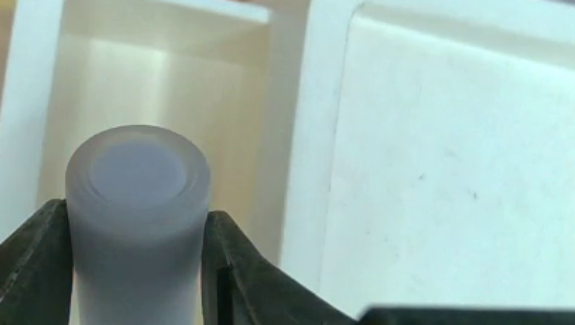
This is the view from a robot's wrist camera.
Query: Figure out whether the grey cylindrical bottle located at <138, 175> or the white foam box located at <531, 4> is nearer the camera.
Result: the grey cylindrical bottle
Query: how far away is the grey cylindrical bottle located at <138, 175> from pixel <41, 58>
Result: 0.062 m
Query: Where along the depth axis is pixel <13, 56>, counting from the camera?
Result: 0.158 m
